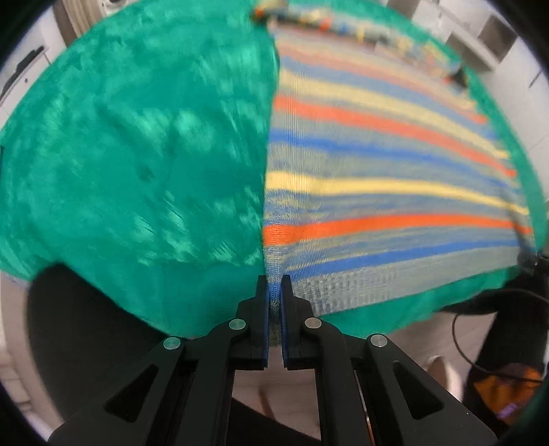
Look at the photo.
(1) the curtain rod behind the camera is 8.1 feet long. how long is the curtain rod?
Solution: 8.1 feet
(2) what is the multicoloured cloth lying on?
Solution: a shiny green sheet
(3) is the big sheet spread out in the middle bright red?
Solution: no, it's green
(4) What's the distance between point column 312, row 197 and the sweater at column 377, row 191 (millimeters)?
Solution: roughly 50 mm
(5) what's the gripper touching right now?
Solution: its fingertips are at the near corner of the striped fabric.
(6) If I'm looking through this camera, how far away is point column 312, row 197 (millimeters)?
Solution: roughly 129 mm
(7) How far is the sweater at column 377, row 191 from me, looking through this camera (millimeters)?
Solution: roughly 135 mm
